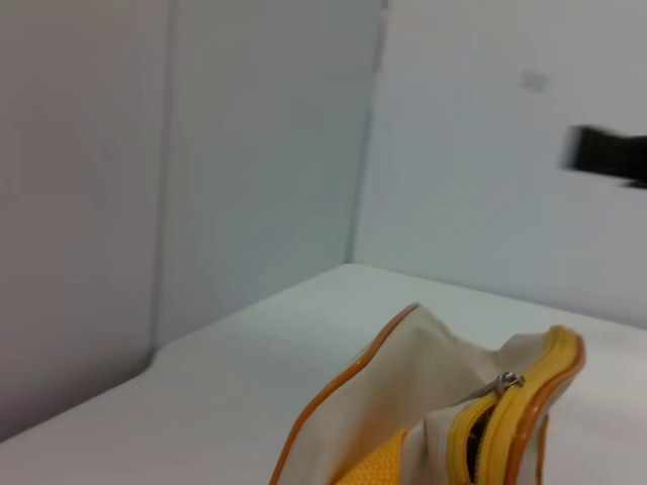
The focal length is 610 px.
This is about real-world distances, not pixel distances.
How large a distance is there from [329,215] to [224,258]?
22.4 centimetres

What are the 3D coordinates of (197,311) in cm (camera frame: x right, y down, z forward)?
(-10.9, 6.1, 56.2)

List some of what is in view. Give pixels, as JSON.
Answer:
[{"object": "bag", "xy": [404, 404]}]

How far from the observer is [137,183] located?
1.505ft

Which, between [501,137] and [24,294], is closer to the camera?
[24,294]

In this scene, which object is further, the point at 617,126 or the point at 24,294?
the point at 617,126

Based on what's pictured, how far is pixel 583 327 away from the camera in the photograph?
2.248 ft

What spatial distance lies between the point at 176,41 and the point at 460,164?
432mm

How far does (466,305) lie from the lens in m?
0.72

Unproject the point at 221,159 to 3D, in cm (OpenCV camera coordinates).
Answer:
(-8.4, -7.7, 54.7)

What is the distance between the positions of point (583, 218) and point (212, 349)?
0.46 m

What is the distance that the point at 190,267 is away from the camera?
0.54 metres

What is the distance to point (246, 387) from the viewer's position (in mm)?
470

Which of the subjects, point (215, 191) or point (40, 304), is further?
point (215, 191)

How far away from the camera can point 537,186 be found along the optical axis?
2.450ft

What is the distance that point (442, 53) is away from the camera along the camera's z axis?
0.78m

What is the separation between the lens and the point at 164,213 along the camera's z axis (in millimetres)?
493

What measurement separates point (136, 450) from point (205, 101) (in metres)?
0.28
